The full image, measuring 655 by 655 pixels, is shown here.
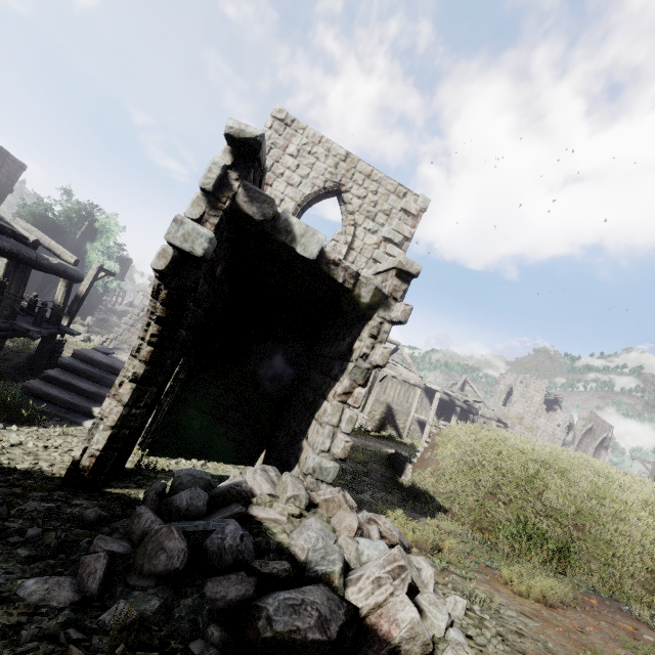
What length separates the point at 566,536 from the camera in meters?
7.49

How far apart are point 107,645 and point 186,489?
1637 mm

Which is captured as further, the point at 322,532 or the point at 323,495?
the point at 323,495

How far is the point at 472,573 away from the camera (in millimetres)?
5082

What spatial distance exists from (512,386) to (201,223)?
43.9 meters

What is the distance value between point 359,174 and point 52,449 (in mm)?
10817

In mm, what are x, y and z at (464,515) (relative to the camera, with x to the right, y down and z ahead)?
(3872, 5322, 9281)

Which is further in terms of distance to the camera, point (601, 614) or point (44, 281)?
point (44, 281)

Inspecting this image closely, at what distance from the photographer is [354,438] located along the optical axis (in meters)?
19.8

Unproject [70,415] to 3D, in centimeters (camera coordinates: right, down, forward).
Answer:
(-708, 241, 901)

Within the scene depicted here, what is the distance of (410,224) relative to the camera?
11430 mm

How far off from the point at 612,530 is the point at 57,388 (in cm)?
1471

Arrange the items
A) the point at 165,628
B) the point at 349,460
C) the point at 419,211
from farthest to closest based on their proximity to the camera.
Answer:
1. the point at 349,460
2. the point at 419,211
3. the point at 165,628

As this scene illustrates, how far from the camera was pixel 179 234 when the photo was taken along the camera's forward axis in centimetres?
400

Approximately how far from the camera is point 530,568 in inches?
217

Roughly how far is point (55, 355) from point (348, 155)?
565 inches

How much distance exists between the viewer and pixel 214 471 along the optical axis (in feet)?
25.6

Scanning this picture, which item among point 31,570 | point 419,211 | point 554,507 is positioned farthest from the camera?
point 419,211

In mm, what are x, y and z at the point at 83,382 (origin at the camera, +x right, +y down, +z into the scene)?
(-7465, 1674, 10016)

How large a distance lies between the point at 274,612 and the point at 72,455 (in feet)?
18.1

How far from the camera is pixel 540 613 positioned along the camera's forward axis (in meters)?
4.26

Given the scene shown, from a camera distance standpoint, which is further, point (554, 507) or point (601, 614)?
point (554, 507)

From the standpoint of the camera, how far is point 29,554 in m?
2.83
